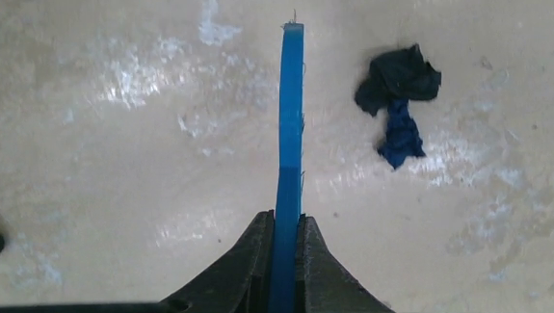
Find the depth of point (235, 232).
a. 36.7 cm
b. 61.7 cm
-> a. 36.7 cm
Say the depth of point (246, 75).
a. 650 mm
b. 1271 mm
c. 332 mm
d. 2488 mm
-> c. 332 mm
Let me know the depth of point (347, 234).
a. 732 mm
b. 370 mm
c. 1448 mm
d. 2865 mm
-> b. 370 mm
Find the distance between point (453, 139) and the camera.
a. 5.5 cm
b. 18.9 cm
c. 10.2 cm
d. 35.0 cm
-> d. 35.0 cm
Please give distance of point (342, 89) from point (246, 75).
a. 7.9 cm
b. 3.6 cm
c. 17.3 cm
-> a. 7.9 cm
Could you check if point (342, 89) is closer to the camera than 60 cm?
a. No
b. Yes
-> b. Yes
